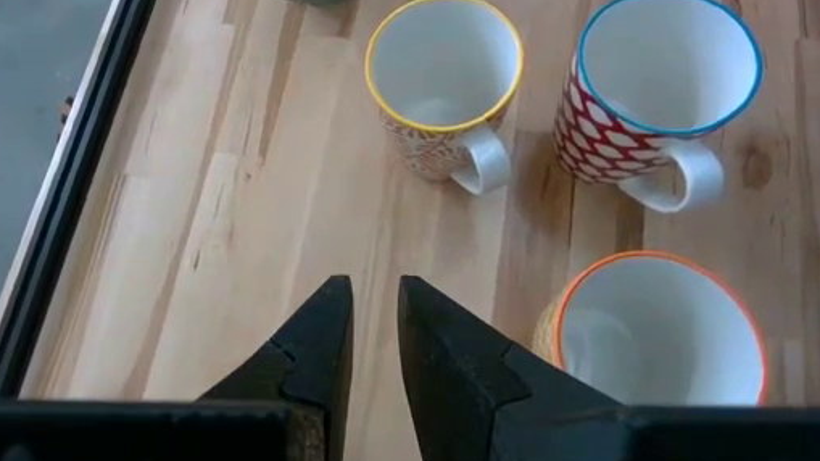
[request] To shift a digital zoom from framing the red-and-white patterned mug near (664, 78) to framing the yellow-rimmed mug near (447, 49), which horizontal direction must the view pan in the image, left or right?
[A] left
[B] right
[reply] [A] left
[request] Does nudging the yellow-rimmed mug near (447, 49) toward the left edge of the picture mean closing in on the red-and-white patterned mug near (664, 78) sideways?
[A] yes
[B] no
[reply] [B] no
